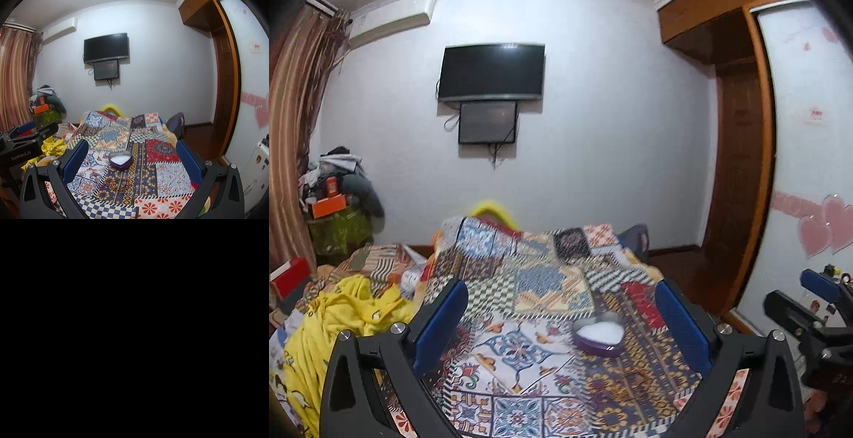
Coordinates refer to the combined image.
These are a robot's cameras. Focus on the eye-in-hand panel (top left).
> Which one is closer to the lens, the point at (70, 60) or the point at (202, 107), in this image? Reply in plain English.
That would be the point at (70, 60).
> Tell me the distance from the viewpoint to the point at (197, 49). Roughly is fine. Reply in plain English.
I'd say 5 feet.
> I need the actual distance from the point at (94, 86) to the point at (50, 94), not the on-screen one. Roughly is fine. Reply in plain English.
About 3 feet.
> What's the depth of the point at (60, 97) in this frame? Roughly is fine. Reply in plain English.
About 5 feet from the camera.
> In this picture, how far from the camera is the point at (193, 87)? Roughly is fine. Reply in plain English.
Somewhere near 5 feet.
